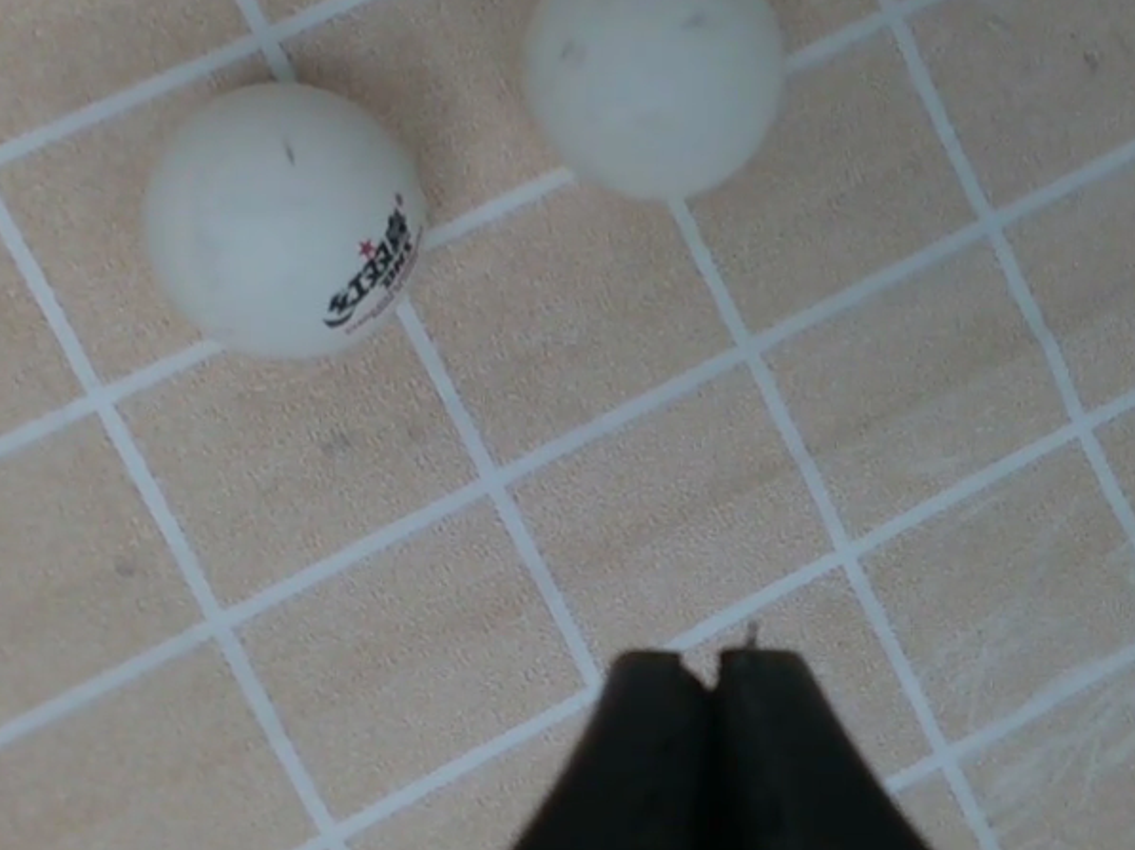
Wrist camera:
Across, is the table tennis ball at (286, 200) bigger than 2 cm? Return JSON.
Answer:
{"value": true}
